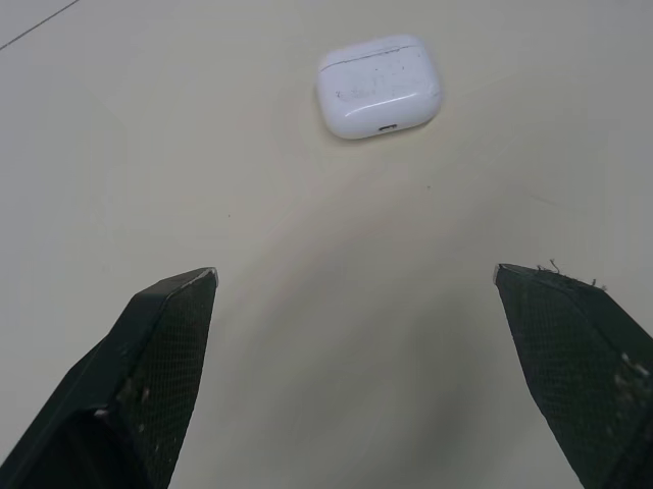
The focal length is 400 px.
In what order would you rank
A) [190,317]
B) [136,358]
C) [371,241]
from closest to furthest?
[136,358], [190,317], [371,241]

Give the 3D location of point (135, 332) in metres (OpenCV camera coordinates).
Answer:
(-0.031, 0.014, 0.064)

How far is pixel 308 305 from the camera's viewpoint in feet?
0.467

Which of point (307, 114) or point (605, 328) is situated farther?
point (307, 114)

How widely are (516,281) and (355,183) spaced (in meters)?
0.087

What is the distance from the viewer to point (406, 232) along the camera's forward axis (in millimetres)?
153

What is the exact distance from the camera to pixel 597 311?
0.068 m

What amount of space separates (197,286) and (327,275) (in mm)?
68

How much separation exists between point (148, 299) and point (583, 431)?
3.15 inches

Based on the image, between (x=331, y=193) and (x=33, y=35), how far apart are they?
0.697 ft

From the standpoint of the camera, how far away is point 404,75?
0.159m

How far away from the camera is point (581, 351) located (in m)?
0.068

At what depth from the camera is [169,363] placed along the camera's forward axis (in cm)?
6.9

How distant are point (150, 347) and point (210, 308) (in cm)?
3.2

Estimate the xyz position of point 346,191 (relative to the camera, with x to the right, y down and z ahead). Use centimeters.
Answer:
(0.8, -2.2, 16.4)

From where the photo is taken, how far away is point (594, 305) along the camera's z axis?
0.229 ft

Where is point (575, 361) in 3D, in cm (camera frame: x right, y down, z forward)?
(4.3, 2.0, 6.9)

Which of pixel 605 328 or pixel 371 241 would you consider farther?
pixel 371 241

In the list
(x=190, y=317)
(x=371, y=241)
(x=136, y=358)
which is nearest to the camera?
(x=136, y=358)

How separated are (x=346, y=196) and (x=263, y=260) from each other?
42mm

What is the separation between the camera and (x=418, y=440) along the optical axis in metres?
0.104

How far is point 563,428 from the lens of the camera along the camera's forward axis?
73 mm

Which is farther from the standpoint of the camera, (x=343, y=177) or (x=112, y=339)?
(x=343, y=177)
